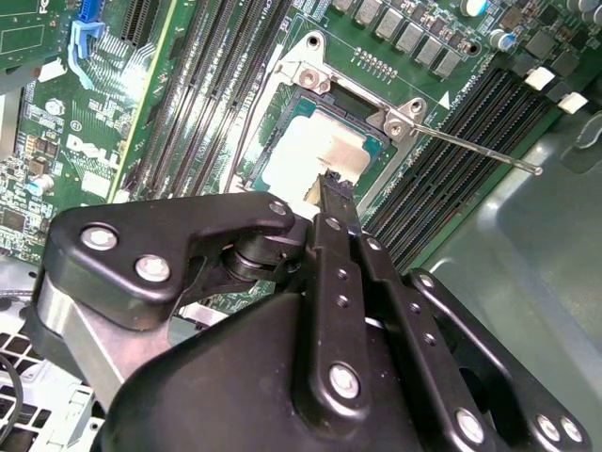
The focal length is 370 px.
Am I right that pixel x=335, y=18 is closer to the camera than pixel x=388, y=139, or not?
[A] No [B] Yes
[B] Yes
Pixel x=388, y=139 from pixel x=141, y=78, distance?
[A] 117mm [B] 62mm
[A] 117mm
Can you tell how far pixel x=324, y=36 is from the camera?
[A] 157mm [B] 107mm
[A] 157mm
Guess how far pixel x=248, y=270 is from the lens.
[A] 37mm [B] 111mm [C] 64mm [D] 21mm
[B] 111mm
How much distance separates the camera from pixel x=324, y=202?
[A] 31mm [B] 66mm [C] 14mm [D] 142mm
[D] 142mm
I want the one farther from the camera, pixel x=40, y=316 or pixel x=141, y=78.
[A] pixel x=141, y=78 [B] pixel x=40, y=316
[A] pixel x=141, y=78
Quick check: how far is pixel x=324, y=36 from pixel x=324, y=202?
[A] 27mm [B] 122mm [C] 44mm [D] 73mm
[D] 73mm
